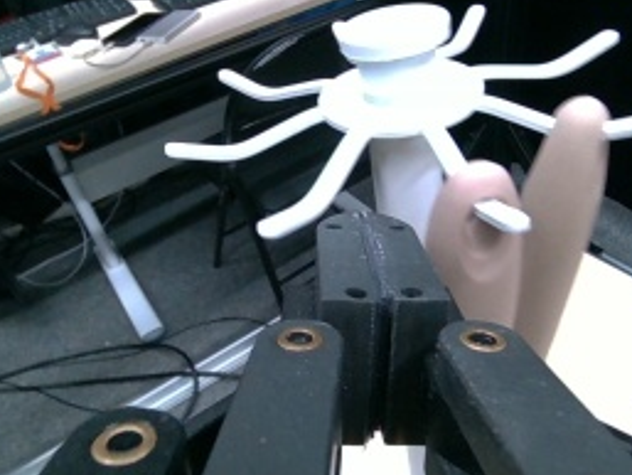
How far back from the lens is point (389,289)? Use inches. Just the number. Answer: 3.4
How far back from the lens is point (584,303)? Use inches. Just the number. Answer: 23.5
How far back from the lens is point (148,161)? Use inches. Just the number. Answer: 65.0
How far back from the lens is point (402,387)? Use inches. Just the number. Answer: 3.4
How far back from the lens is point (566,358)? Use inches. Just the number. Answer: 21.4
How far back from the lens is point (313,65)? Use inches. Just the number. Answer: 41.1
